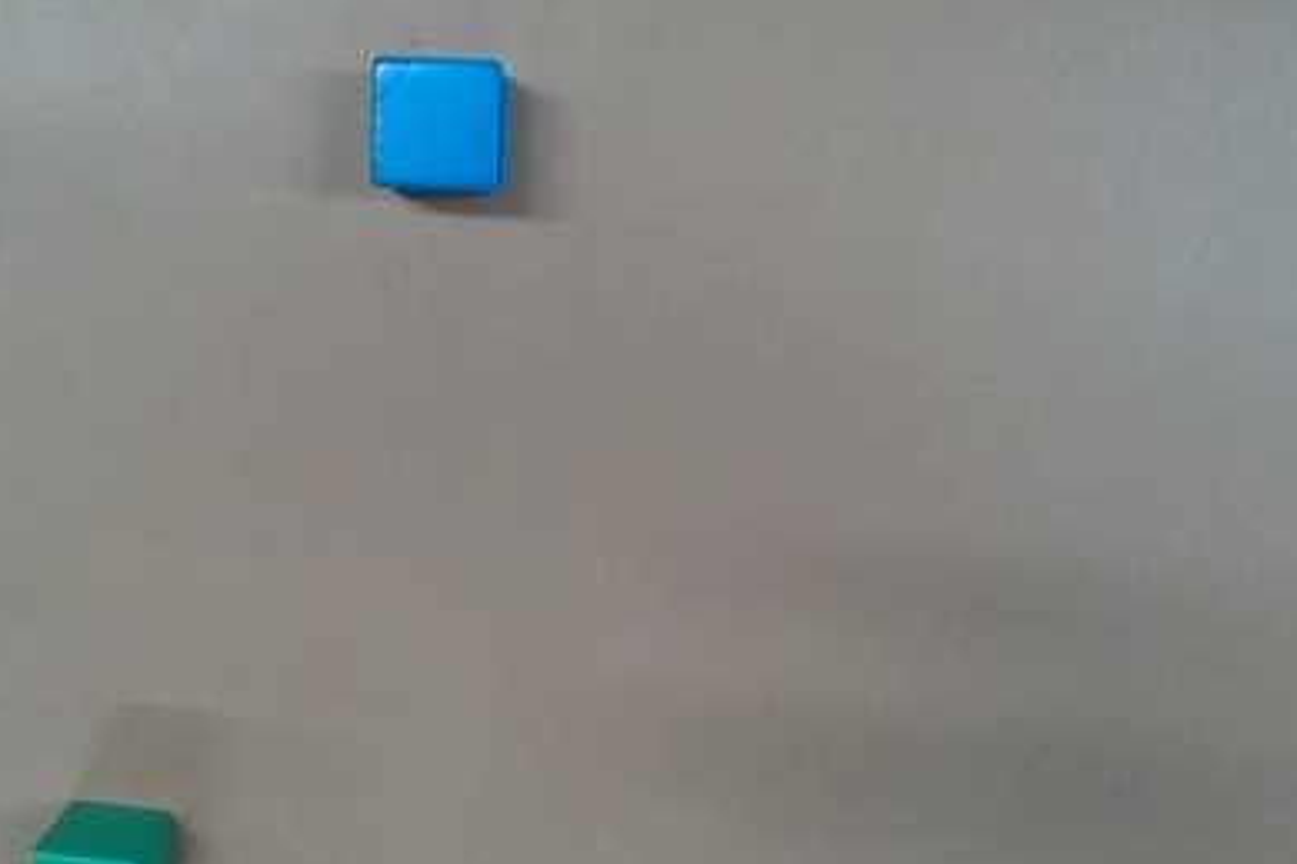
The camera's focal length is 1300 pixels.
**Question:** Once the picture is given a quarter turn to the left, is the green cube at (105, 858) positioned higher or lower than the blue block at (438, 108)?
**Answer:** lower

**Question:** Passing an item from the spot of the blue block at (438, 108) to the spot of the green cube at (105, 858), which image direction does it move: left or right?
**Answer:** left

